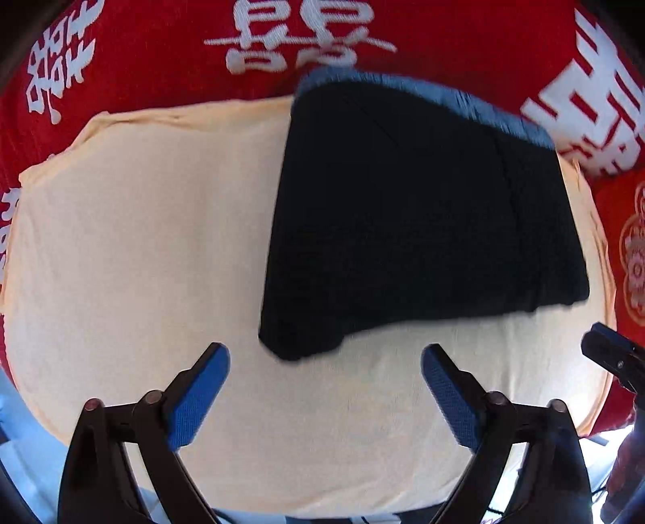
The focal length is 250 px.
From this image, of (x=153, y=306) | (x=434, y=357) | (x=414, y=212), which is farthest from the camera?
(x=153, y=306)

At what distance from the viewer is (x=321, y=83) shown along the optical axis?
0.155 m

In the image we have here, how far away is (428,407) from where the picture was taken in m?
0.167

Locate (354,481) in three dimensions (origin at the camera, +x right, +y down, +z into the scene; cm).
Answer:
(3.0, 18.7, 15.9)

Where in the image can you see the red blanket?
(161, 48)

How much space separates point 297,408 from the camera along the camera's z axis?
17.8cm

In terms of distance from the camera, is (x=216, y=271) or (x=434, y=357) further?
(x=216, y=271)

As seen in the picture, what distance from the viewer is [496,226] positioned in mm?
144

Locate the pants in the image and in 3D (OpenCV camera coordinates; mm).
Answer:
(411, 226), at (55, -25, 142)

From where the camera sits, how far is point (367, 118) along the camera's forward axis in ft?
0.483

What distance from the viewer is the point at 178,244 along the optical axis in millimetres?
213

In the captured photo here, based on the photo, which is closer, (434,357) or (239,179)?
(434,357)

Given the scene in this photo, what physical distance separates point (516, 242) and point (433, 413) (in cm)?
15.1

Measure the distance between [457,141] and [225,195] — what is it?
0.213 metres

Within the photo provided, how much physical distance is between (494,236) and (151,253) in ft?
0.975

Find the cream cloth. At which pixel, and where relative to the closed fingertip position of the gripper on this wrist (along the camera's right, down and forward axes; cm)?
[141,242], offset (-18.2, -6.2, 7.8)

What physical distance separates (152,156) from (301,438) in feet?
1.096

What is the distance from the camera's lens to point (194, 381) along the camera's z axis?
0.076m

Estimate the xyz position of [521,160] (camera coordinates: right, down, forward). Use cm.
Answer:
(18.5, -9.9, 15.6)

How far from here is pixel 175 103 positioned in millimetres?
219
